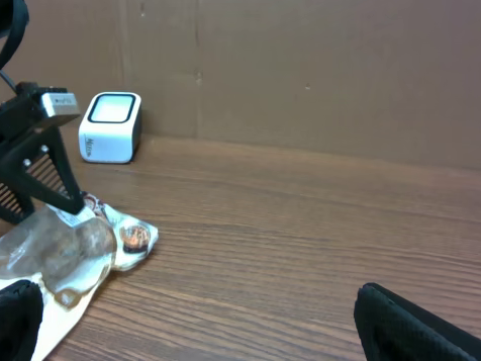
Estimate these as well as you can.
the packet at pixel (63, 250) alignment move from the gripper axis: 0.134m to the left, then 0.125m down
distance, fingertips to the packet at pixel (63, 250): 0.261m
